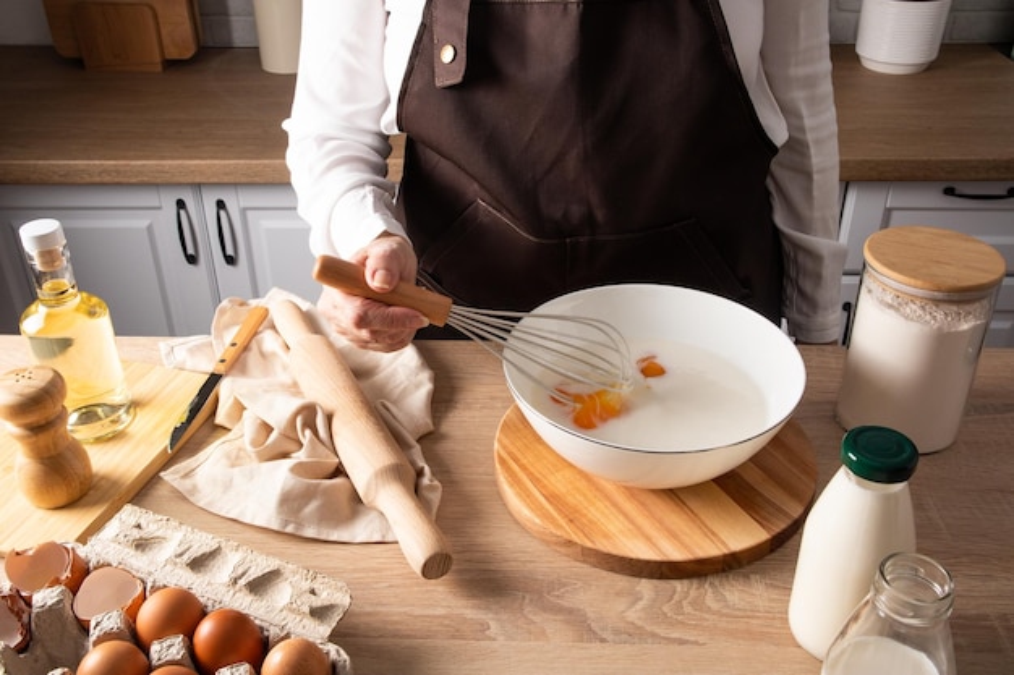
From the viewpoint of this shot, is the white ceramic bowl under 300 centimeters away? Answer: Yes.
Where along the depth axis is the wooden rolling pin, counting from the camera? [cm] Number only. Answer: 114.6
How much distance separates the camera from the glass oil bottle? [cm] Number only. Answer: 120.2
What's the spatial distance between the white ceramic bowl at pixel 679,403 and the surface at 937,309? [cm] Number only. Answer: 20.8
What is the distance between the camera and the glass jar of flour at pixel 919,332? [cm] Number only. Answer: 111.9
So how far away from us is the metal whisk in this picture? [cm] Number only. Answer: 119.0
